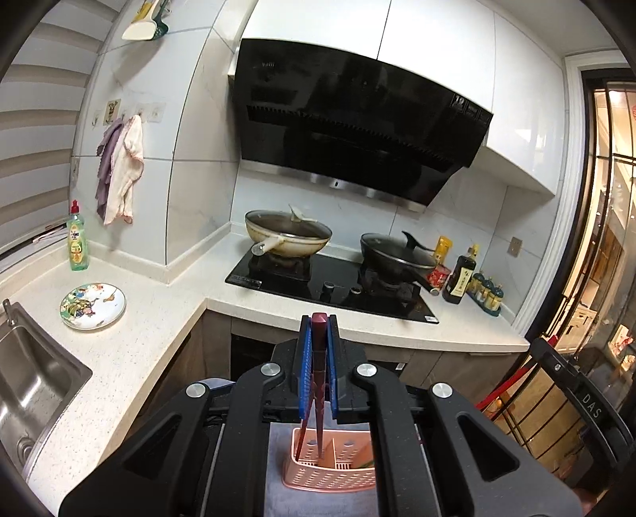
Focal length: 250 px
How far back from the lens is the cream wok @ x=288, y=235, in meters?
~0.750 m
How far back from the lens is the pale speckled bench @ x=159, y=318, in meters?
~0.488 m
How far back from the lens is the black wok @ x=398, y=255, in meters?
~0.823 m
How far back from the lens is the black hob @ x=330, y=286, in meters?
~0.795 m
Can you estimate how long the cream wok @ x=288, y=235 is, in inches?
~11.4 in
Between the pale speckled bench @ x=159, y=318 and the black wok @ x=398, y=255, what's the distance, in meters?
~0.757 m
